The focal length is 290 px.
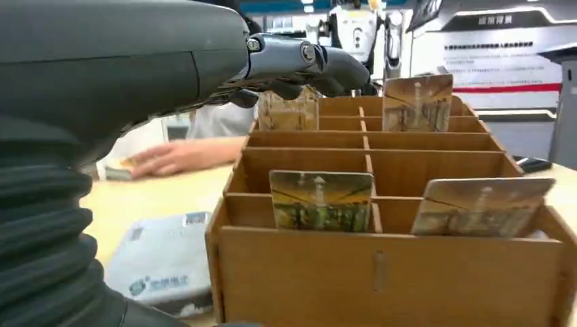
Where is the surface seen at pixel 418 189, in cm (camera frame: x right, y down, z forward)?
(9.4, 1.9, 22.0)

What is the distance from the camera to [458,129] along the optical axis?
0.25m

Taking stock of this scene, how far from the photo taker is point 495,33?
481.2 cm

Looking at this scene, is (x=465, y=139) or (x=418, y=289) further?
(x=465, y=139)

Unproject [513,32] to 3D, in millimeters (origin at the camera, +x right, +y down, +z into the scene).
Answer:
(3649, -2198, 4774)

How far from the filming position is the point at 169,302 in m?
0.18

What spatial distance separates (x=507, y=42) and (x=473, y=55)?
0.54 metres

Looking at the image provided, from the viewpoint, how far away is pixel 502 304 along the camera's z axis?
0.16 m

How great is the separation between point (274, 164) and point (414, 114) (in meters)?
0.12

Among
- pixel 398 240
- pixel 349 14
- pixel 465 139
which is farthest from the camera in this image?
pixel 349 14

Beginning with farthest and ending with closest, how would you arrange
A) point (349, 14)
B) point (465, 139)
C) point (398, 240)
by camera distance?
point (349, 14), point (465, 139), point (398, 240)

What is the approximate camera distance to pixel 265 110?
0.828 ft

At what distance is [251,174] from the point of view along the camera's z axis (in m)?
0.23

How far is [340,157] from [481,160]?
0.10 m

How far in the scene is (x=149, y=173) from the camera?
0.51m

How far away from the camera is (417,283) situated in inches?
6.32

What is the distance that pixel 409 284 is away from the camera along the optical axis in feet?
0.53

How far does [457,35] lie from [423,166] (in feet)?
19.10

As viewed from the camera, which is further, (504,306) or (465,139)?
(465,139)

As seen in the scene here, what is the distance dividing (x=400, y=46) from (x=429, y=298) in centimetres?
200.4

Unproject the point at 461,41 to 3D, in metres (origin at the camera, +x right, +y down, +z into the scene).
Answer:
(2.857, -2.099, 4.895)

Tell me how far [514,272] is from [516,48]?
6.22 metres
